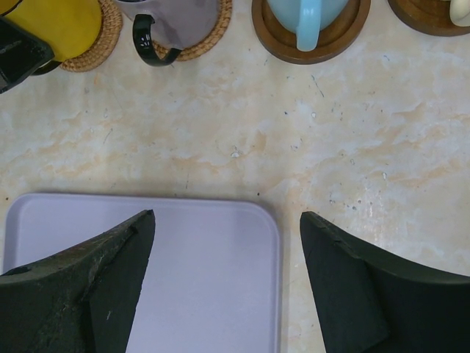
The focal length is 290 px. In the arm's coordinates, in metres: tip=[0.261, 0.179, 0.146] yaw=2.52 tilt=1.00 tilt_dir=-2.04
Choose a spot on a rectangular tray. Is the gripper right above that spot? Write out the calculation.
Rectangular tray: at (213, 272)
Going straight down, the gripper lands at: (259, 215)
Offset right in the picture ≈ -0.046 m
Offset up in the picture ≈ -0.056 m
Picture right, in the arm's axes = (cos(yaw), sin(yaw)) = (cos(2.52), sin(2.52)) = (-0.813, 0.582)
Picture up, in the arm's axes = (-sin(yaw), cos(yaw)) = (-0.582, -0.813)
Move = offset right × picture right + offset up × picture up = -0.046 × (-0.813, 0.582) + (-0.056) × (-0.582, -0.813) = (0.070, 0.019) m
Goal = tip + move = (0.261, 0.179) + (0.070, 0.019) = (0.331, 0.198) m
Length of the move = √(0.070² + 0.019²) = 0.073 m
Lined up (within 0.02 m)? 0.073 ≥ 0.02, so no
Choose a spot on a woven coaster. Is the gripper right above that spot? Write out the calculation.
Woven coaster: at (109, 37)
Going straight down, the gripper lands at: (259, 215)
Offset right in the picture ≈ -0.165 m
Offset up in the picture ≈ 0.193 m
Picture right, in the arm's axes = (cos(yaw), sin(yaw)) = (cos(2.52), sin(2.52)) = (-0.813, 0.582)
Picture up, in the arm's axes = (-sin(yaw), cos(yaw)) = (-0.582, -0.813)
Move = offset right × picture right + offset up × picture up = -0.165 × (-0.813, 0.582) + 0.193 × (-0.582, -0.813) = (0.022, -0.253) m
Goal = tip + move = (0.261, 0.179) + (0.022, -0.253) = (0.283, -0.074) m
Length of the move = √(0.022² + (-0.253)²) = 0.254 m
Lined up (within 0.02 m)? 0.254 ≥ 0.02, so no
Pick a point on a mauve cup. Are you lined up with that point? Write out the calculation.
Mauve cup: at (176, 18)
Going straight down, the gripper lands at: (259, 215)
Offset right in the picture ≈ -0.061 m
Offset up in the picture ≈ 0.163 m
Picture right, in the arm's axes = (cos(yaw), sin(yaw)) = (cos(2.52), sin(2.52)) = (-0.813, 0.582)
Picture up, in the arm's axes = (-sin(yaw), cos(yaw)) = (-0.582, -0.813)
Move = offset right × picture right + offset up × picture up = -0.061 × (-0.813, 0.582) + 0.163 × (-0.582, -0.813) = (-0.045, -0.168) m
Goal = tip + move = (0.261, 0.179) + (-0.045, -0.168) = (0.216, 0.011) m
Length of the move = √((-0.045)² + (-0.168)²) = 0.174 m
Lined up (within 0.02 m)? 0.174 ≥ 0.02, so no
